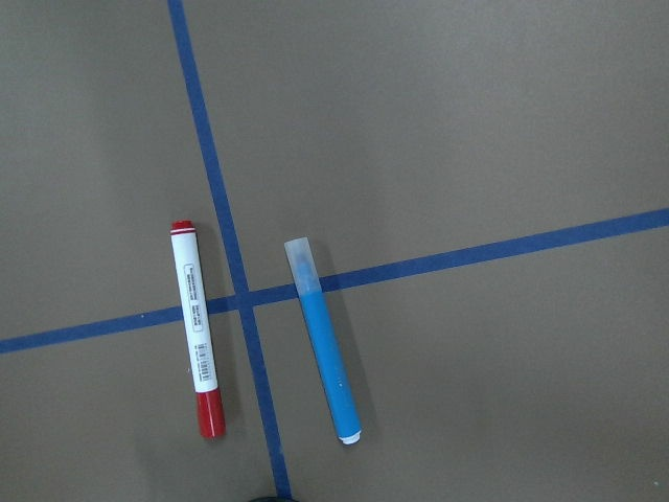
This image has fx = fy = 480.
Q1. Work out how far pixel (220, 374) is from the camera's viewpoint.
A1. 32.7 centimetres

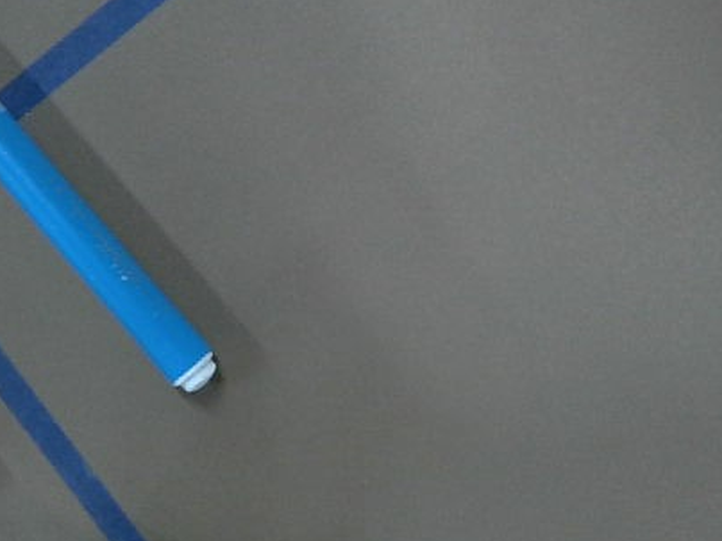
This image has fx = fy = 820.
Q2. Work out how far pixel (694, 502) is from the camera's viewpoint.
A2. 24.8 centimetres

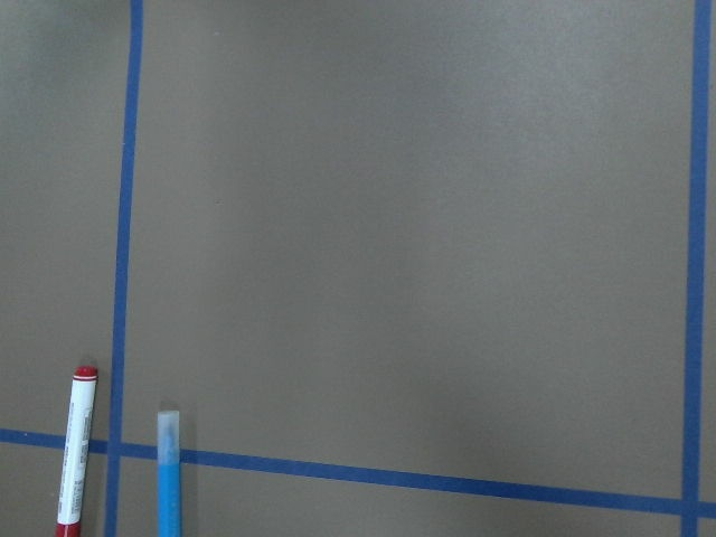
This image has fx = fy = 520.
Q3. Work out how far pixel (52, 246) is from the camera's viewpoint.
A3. 40.0 centimetres

